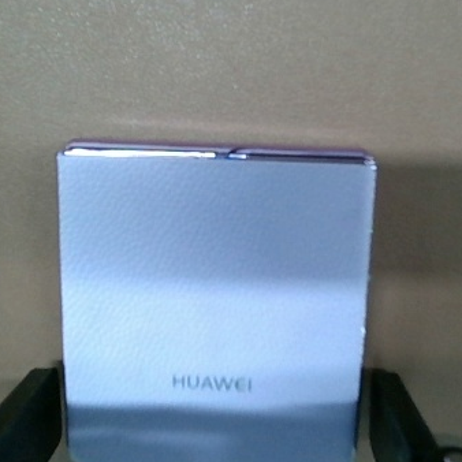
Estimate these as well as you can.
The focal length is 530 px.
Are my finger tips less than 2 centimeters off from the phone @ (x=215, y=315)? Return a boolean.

false

